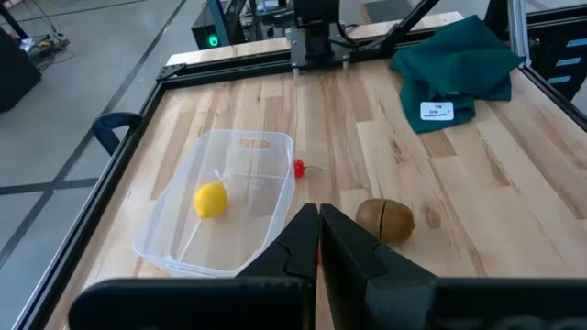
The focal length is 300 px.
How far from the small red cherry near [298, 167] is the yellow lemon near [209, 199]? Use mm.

139 mm

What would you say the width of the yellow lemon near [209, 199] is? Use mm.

48 mm

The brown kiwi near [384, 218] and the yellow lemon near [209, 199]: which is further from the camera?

the yellow lemon

